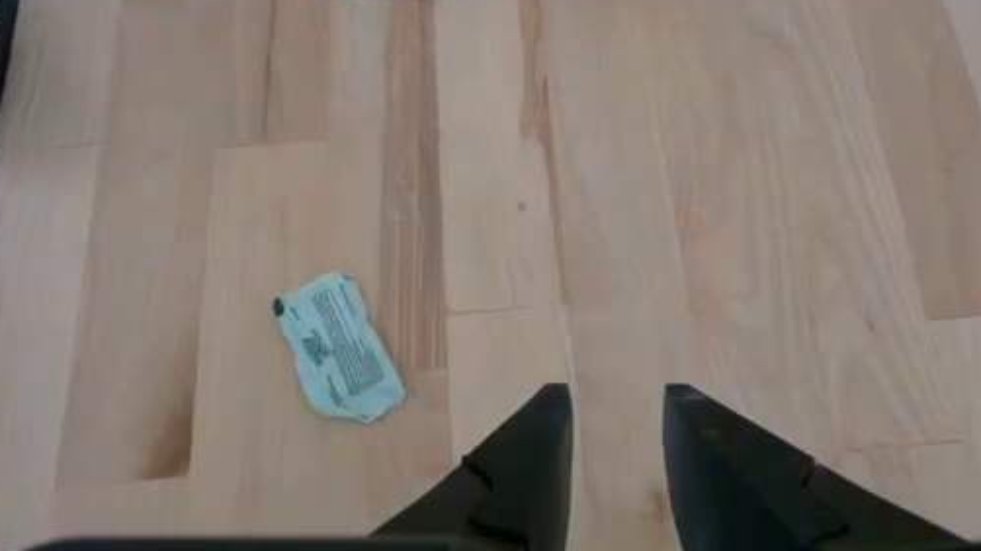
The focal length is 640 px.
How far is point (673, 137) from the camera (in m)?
0.263
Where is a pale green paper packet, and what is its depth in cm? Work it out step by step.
Position in the image: (346, 374)
Endpoints: (307, 286), (369, 421)
Span in pixels = √((369 - 307)² + (421 - 286)²) = 149 px
Physical span ≈ 5.7 cm
Distance from the camera = focal length · physical span / span in pixels = 640 · 5.7 / 149 = 24.5 cm
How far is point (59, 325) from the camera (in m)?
0.236
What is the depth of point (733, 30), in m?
0.278
